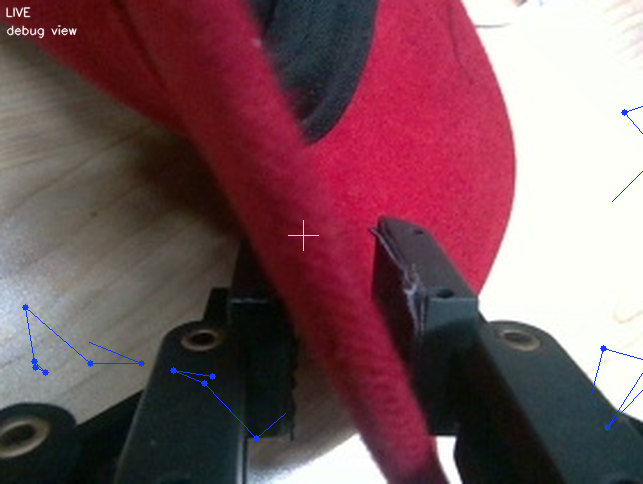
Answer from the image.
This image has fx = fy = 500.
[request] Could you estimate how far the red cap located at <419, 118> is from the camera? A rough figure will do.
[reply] 180 mm
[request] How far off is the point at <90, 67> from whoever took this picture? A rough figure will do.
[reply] 109 mm
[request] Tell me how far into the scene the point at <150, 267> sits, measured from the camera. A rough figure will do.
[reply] 126 mm
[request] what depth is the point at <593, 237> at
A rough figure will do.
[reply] 206 mm
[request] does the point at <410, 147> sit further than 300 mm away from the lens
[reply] No
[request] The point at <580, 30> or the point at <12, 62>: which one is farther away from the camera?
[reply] The point at <580, 30>
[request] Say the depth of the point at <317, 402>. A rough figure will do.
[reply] 119 mm
